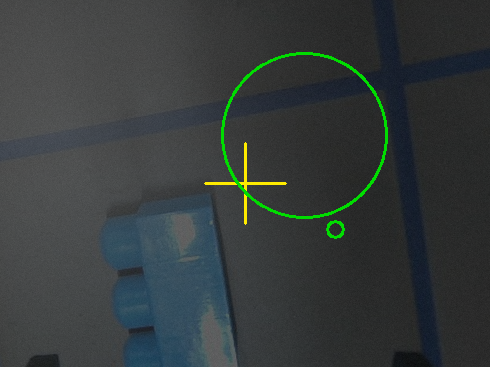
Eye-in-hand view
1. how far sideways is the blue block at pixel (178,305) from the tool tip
Left 0.017 m
